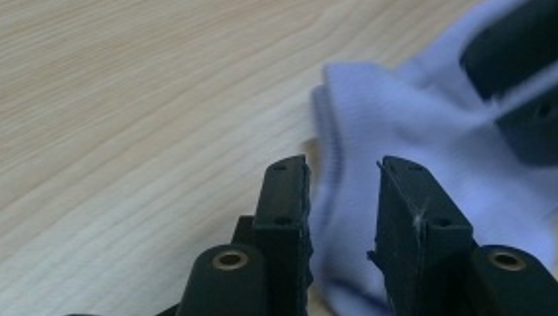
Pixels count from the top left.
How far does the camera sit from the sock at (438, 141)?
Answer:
144 mm
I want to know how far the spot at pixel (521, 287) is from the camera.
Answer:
60 mm
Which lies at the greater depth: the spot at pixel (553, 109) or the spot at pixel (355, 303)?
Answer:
the spot at pixel (355, 303)
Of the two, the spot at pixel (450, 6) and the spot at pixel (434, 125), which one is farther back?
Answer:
the spot at pixel (450, 6)
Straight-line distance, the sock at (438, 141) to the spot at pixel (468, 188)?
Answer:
19 mm
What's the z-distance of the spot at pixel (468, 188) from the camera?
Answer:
140 mm
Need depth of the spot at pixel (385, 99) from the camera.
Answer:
139 mm
